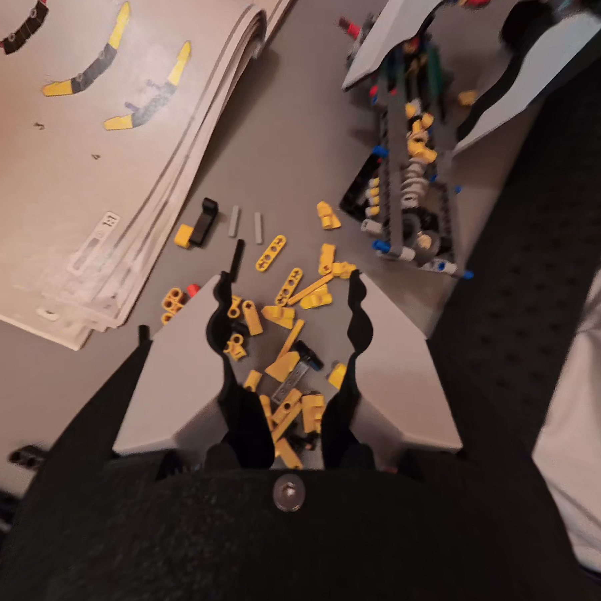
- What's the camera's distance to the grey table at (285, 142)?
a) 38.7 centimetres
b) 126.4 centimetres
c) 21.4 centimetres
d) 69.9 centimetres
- c
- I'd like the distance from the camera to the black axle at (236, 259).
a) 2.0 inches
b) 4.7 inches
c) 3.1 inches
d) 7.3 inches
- d
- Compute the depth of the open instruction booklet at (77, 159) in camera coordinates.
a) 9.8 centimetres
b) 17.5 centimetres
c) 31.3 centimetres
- b
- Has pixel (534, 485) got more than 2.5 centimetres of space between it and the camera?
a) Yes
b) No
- a
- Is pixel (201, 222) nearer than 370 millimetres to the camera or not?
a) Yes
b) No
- a
